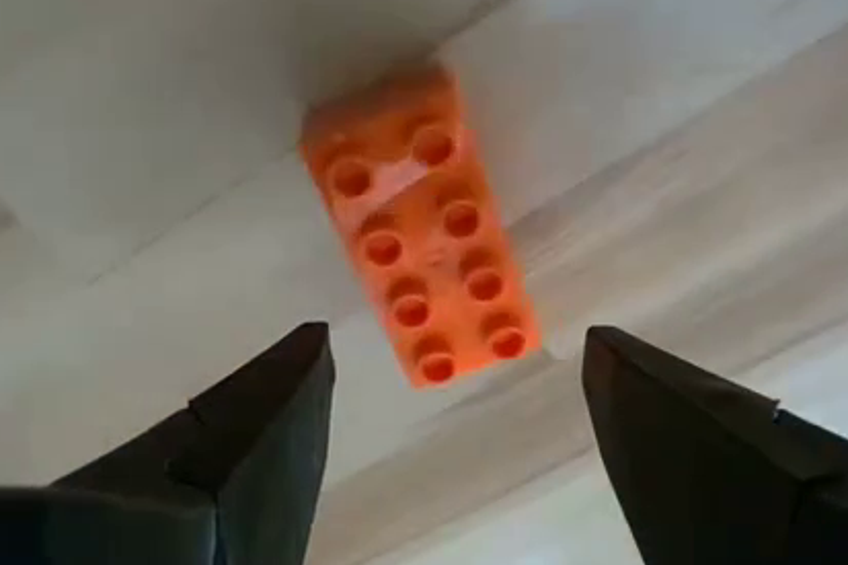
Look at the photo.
To center on the studded orange plastic block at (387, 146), the arm must translate left.
The camera is separated from the studded orange plastic block by 12.4 centimetres.
Judging by the wrist camera, the tool tip reaches alignment with the studded orange plastic block by moving up.
